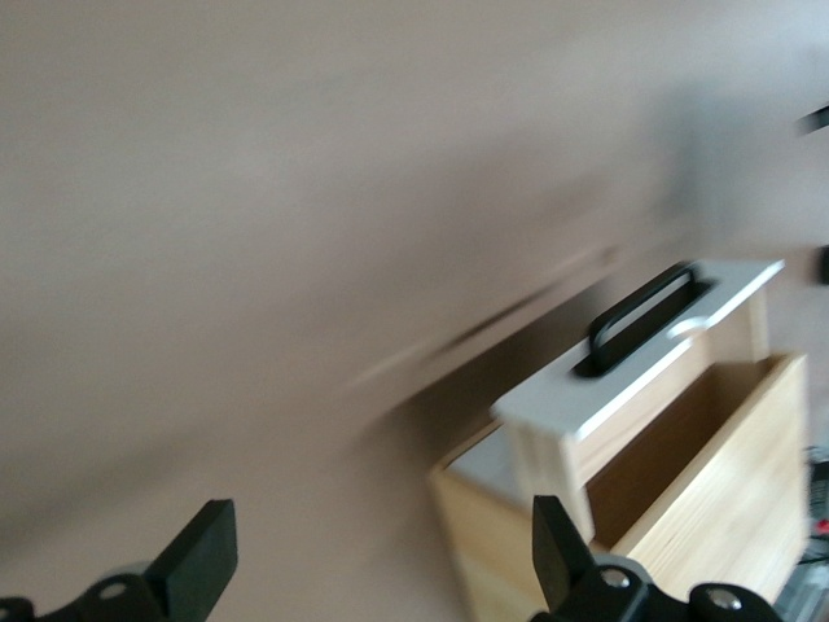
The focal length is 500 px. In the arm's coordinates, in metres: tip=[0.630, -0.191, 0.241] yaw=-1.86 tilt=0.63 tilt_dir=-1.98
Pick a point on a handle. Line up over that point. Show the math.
Handle: pixel (600, 362)
Where the gripper would land: (205, 363)
Offset right in the image ≈ 0.252 m
Offset up in the image ≈ -0.010 m
Image right, in the arm's axes = (cos(yaw), sin(yaw)) = (cos(-1.86), sin(-1.86)) = (-0.285, -0.958)
Image up, in the arm's axes = (-sin(yaw), cos(yaw)) = (0.958, -0.285)
Move = offset right × image right + offset up × image up = 0.252 × (-0.285, -0.958) + (-0.010) × (0.958, -0.285) = (-0.081, -0.239) m
New position = tip + move = (0.630, -0.191) + (-0.081, -0.239) = (0.549, -0.430) m
Distance to move = √((-0.081)² + (-0.239)²) = 0.252 m
Lined up before the move (within 0.02 m)? 0.252 ≥ 0.02, so no
